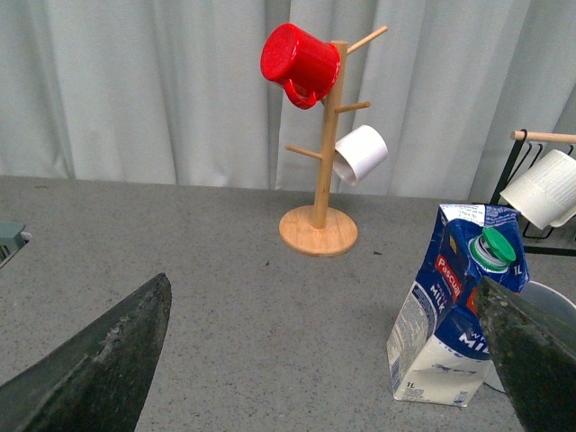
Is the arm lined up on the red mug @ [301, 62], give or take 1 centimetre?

No

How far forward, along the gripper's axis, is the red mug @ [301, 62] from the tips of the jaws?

Approximately 0.346 metres

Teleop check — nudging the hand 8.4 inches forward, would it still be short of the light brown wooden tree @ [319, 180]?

Yes

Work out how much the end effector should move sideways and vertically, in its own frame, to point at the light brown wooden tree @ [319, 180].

Right by 0.039 metres and down by 0.146 metres

